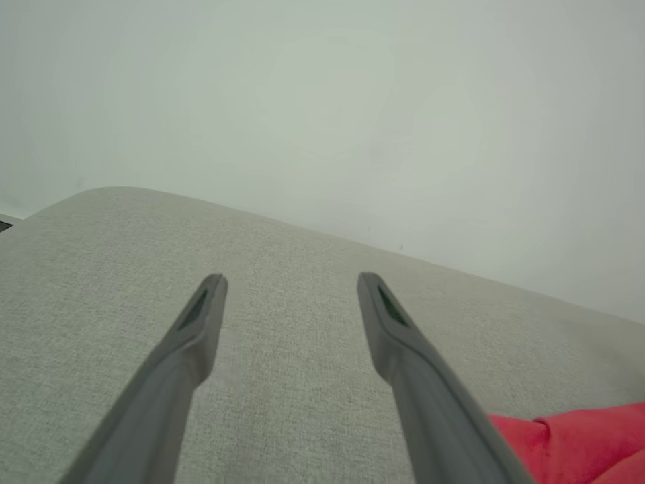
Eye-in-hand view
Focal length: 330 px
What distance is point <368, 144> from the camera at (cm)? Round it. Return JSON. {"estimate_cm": 60}
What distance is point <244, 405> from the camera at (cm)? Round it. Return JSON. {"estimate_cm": 19}
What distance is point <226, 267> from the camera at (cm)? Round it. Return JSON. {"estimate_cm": 30}
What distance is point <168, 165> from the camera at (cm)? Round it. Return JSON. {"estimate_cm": 61}
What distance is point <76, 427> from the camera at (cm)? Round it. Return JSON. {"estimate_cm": 15}
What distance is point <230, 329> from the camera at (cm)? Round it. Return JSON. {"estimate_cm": 23}
